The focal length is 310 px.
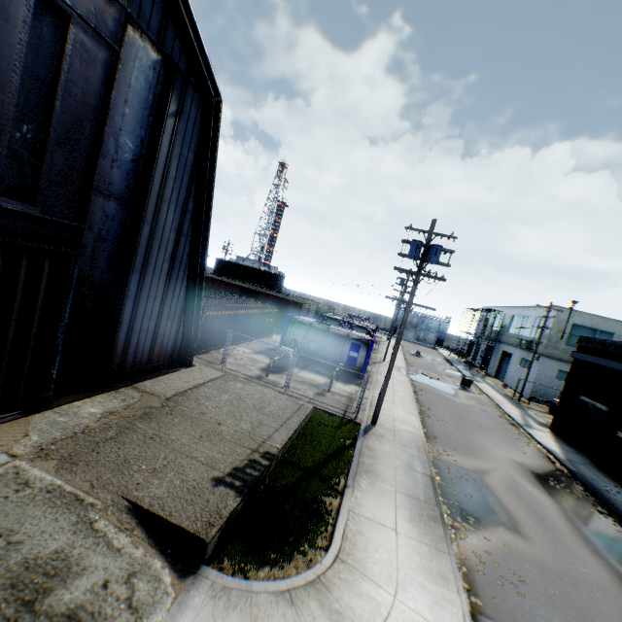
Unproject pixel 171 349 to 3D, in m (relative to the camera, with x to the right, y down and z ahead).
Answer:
(-5.99, 1.65, 13.37)

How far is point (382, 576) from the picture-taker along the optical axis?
6.69 m

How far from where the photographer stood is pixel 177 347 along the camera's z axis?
13.7 m

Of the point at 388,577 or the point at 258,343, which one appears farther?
the point at 258,343

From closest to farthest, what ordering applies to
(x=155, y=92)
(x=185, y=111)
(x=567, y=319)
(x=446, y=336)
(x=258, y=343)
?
1. (x=155, y=92)
2. (x=185, y=111)
3. (x=258, y=343)
4. (x=567, y=319)
5. (x=446, y=336)

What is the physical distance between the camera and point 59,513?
18.4ft

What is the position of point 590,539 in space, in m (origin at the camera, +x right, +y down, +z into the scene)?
(9.46, 7.75, 10.53)

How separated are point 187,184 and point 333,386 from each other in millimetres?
13503

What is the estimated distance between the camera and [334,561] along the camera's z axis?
6758 mm

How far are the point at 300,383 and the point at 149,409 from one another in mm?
9426

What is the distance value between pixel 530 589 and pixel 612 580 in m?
3.41

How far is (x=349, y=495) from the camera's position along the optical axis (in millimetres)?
9133

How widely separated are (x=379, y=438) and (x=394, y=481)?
9.93 ft

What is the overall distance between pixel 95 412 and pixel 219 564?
5585mm

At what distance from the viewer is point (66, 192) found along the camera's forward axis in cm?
758

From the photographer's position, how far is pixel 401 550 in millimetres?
7566

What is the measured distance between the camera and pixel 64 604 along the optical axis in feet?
14.7

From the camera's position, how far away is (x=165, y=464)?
7.61m

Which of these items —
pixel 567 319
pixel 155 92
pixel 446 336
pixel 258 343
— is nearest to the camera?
pixel 155 92

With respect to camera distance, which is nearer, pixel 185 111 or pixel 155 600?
pixel 155 600

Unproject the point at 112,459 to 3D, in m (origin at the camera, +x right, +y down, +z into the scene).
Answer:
(-4.66, 3.48, 7.29)

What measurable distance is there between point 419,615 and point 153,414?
8.34m

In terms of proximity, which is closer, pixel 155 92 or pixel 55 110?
pixel 55 110
